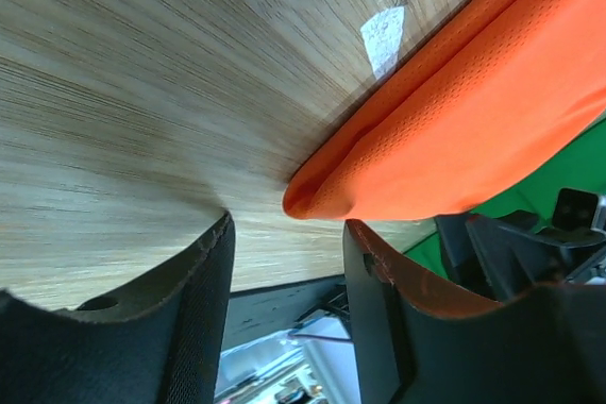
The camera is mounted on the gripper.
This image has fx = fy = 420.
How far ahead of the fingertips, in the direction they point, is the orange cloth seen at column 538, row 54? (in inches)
approximately 1.0 inches
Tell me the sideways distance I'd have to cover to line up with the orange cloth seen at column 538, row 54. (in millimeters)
75 millimeters right
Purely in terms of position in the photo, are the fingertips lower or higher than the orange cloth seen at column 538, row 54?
lower
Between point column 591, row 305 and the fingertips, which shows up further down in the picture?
point column 591, row 305
